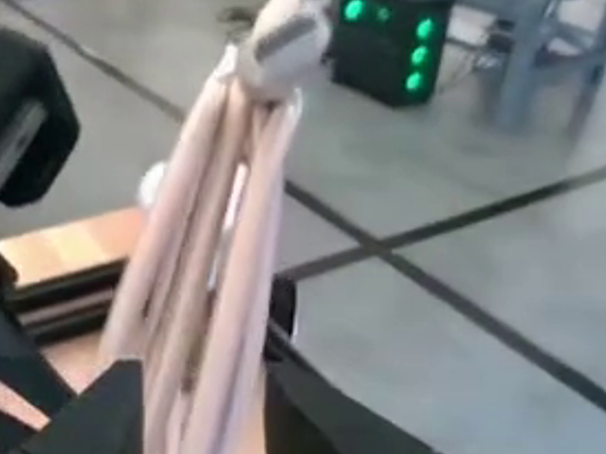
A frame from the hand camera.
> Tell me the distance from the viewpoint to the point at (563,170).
10.3ft
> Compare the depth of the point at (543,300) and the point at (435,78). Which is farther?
the point at (435,78)
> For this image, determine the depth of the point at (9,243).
2.4ft
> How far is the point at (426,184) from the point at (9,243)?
7.7ft
